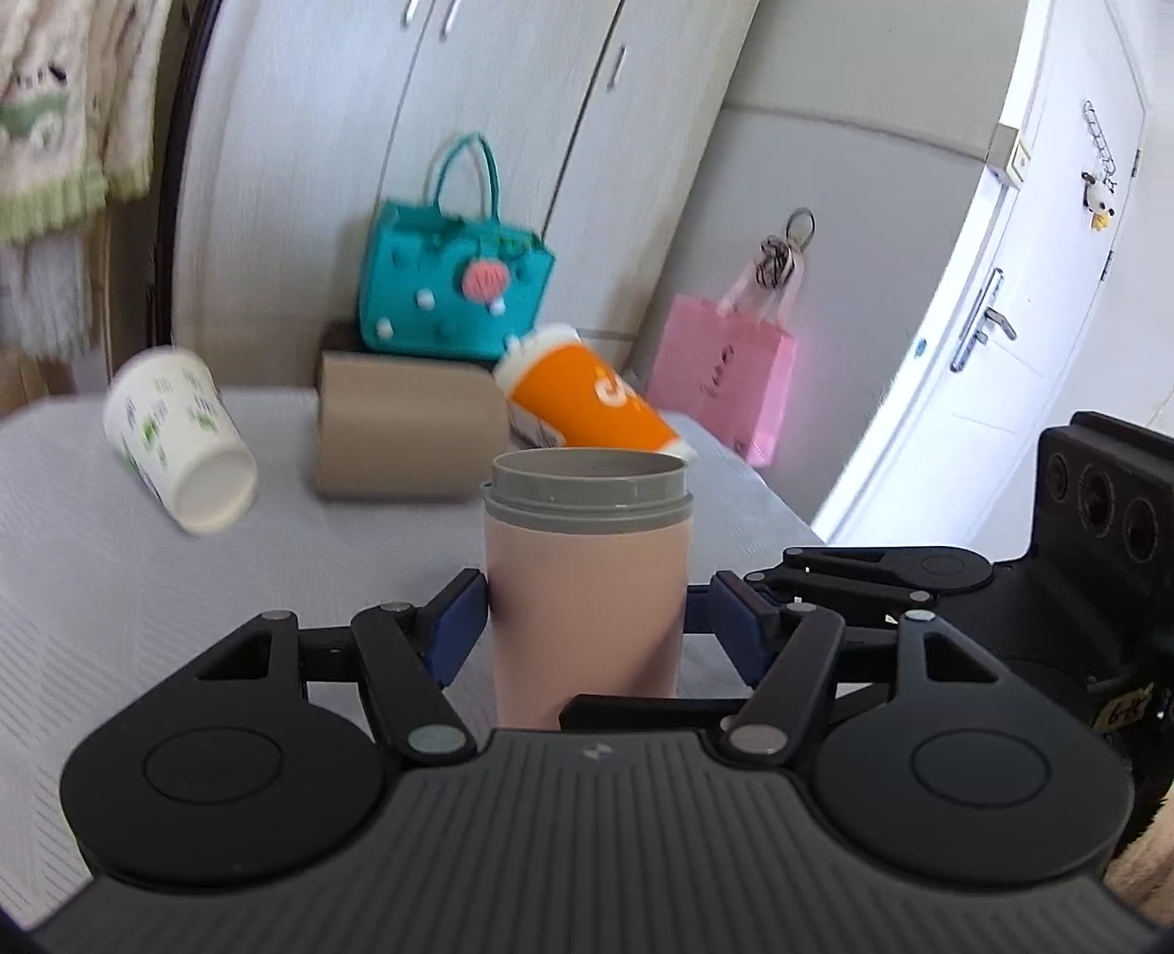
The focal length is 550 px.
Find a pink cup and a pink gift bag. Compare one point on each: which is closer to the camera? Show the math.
Pink cup: at (588, 531), depth ≈ 12.8 cm
Pink gift bag: at (723, 362), depth ≈ 103.8 cm
Depths: 12.8 < 103.8
Closer: pink cup
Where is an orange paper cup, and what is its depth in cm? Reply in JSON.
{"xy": [572, 398], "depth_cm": 35.8}
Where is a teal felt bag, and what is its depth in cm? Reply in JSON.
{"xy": [450, 286], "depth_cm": 78.9}
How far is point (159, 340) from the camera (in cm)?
73.5
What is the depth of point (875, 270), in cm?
82.3
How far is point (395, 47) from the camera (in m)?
0.67
